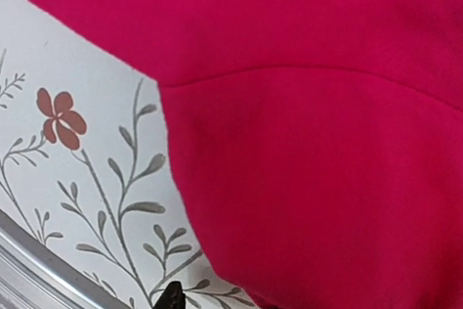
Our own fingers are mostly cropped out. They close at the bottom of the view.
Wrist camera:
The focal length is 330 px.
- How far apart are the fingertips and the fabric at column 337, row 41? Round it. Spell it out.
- eight centimetres
